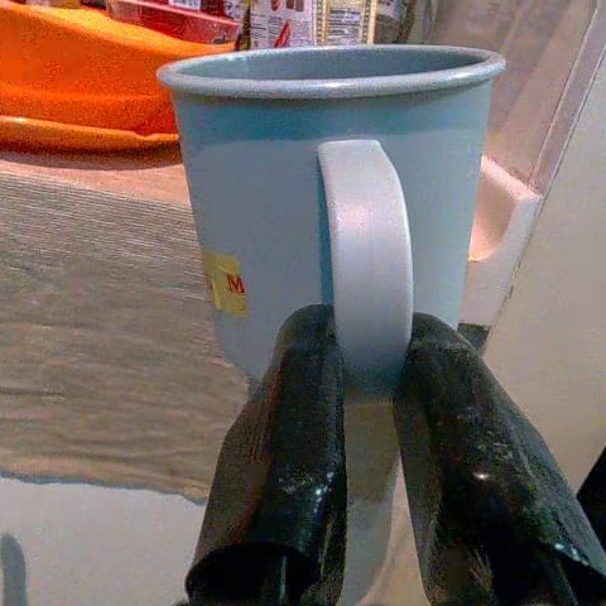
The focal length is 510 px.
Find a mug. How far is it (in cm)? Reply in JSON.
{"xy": [332, 157], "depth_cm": 9.3}
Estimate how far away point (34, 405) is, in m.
0.285
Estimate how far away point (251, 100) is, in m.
0.095
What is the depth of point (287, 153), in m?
0.098
